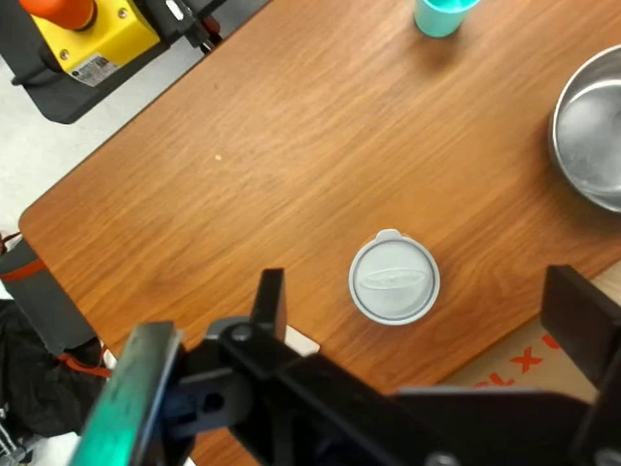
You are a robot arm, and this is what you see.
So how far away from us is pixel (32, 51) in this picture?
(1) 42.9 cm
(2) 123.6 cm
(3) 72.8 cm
(1) 42.9 cm
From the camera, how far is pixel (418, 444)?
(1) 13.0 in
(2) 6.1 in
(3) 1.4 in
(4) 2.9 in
(4) 2.9 in
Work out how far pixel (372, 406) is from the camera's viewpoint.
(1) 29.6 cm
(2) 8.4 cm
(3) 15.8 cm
(2) 8.4 cm
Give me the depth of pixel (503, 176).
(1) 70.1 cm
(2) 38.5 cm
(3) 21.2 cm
(2) 38.5 cm
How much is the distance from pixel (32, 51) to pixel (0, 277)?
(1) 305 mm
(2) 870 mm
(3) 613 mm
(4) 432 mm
(2) 870 mm
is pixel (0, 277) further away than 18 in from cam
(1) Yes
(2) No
(1) Yes
